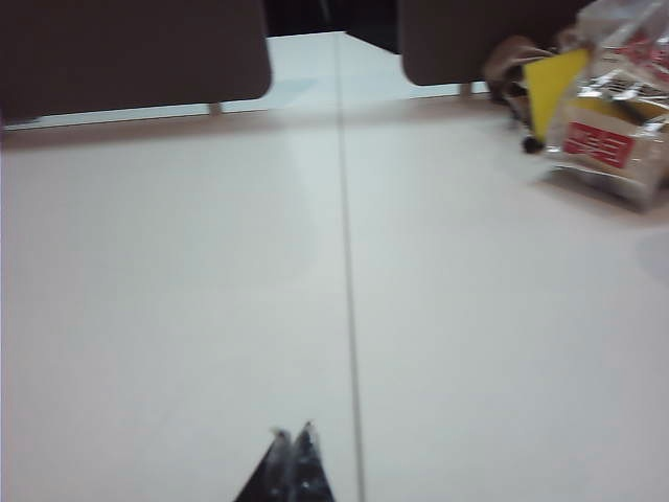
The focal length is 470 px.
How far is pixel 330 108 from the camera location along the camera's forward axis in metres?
0.756

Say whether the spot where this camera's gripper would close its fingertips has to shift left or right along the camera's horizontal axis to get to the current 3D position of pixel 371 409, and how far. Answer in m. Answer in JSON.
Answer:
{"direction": "right", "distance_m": 0.026}

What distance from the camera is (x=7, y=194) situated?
55.9cm

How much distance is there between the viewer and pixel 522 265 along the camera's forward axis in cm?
36.8

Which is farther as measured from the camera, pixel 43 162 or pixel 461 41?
pixel 461 41

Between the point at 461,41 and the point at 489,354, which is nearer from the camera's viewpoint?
the point at 489,354

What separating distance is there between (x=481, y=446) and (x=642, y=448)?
0.254ft

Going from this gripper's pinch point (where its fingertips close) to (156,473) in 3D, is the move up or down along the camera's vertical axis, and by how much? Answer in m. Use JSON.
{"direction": "down", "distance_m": 0.076}

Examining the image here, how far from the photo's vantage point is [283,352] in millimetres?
306

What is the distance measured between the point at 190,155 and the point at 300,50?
67.6cm

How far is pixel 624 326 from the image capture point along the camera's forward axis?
11.95 inches

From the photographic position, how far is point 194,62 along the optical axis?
720 mm

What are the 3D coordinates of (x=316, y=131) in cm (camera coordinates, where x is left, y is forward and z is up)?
(3.4, 66.9, 16.6)

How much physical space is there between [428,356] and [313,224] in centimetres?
19.2

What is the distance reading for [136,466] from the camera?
0.245m

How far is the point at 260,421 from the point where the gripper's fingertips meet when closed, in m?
0.180

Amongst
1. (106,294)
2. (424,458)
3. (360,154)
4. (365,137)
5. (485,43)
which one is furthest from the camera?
(485,43)

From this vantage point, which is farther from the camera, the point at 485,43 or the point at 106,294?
the point at 485,43

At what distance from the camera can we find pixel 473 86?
75.7 cm

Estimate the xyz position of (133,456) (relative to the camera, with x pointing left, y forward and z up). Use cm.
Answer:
(10.9, 25.1, -10.9)

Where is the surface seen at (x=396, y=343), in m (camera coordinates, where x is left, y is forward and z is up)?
(-0.036, 0.306, -0.060)

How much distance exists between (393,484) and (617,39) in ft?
1.589

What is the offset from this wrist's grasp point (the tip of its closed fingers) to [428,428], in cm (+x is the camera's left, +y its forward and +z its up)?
(-5.5, 15.5, -5.7)

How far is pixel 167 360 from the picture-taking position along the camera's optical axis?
0.308 metres

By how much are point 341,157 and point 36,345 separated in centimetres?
37.5

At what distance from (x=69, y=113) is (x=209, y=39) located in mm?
264

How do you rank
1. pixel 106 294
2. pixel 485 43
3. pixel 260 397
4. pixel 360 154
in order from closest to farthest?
pixel 260 397, pixel 106 294, pixel 360 154, pixel 485 43
